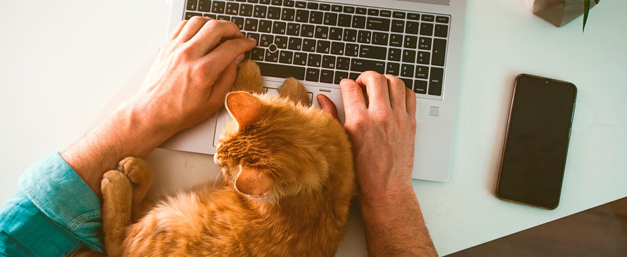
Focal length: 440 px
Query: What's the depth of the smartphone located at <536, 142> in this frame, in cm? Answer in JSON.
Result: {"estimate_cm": 52.2}
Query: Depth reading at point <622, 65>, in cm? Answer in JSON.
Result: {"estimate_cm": 54.8}
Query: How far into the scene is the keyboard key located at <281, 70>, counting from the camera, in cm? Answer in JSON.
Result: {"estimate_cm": 54.3}
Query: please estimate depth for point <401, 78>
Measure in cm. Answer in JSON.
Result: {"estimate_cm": 54.1}
